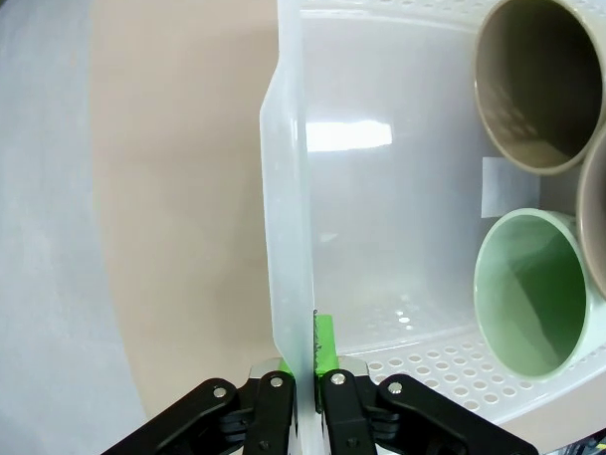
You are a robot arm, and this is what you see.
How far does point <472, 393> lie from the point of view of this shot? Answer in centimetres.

It's 17 centimetres away.

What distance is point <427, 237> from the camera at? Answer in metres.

About 0.20 metres from the camera.

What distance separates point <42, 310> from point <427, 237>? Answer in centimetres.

I'd say 156 centimetres.

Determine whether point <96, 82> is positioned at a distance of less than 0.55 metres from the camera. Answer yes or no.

yes

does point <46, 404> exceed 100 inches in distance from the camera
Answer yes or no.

no

